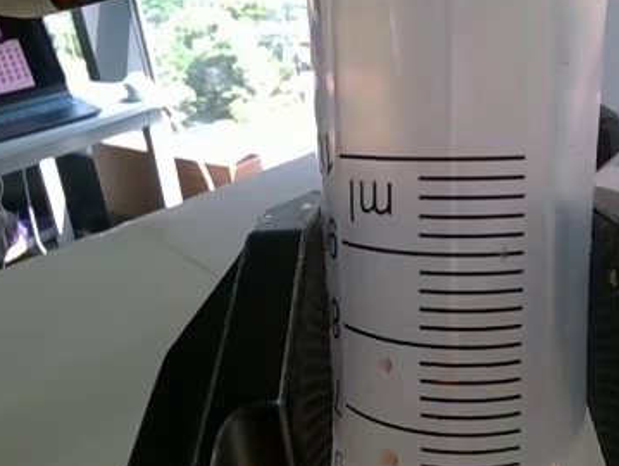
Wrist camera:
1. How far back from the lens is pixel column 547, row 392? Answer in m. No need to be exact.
0.08 metres
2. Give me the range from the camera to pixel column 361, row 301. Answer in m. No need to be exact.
0.08 metres
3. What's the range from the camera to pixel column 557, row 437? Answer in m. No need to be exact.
0.08 metres
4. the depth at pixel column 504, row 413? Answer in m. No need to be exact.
0.08 metres
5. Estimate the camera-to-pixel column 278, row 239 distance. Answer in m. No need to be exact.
0.08 metres
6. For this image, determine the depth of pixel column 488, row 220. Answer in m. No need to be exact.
0.07 metres
